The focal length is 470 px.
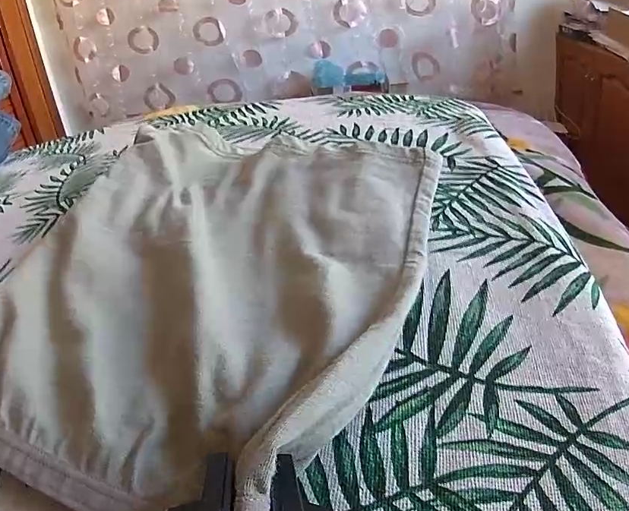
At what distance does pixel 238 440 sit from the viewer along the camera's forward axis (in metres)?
0.130

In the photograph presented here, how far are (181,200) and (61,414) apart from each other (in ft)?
0.486

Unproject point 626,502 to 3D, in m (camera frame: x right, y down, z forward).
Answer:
(0.102, 0.069, 0.111)

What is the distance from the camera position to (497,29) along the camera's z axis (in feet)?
6.140

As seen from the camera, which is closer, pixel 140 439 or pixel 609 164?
pixel 140 439

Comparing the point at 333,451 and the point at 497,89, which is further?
the point at 497,89

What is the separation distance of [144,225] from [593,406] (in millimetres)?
224

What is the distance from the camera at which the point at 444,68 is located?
2005 mm

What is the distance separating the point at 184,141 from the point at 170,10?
2.000 m

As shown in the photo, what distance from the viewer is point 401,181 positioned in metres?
0.270

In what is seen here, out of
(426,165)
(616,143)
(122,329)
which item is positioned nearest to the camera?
(122,329)

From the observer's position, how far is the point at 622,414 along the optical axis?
138 millimetres

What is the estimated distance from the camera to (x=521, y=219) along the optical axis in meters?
0.250

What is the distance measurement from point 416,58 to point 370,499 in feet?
7.107

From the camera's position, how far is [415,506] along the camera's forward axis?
12.0 centimetres

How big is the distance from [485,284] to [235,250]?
114mm

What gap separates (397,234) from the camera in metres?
0.225

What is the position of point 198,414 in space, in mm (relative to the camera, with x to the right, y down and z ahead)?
(-36, 50, 140)

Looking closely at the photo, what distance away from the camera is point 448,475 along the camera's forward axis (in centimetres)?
12.8

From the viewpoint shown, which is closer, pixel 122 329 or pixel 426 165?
pixel 122 329

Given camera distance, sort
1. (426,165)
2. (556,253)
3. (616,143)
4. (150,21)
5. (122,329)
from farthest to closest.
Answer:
(150,21), (616,143), (426,165), (556,253), (122,329)

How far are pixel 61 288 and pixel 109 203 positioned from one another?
7.7cm

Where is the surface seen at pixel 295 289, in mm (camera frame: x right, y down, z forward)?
(-7, 14, 188)
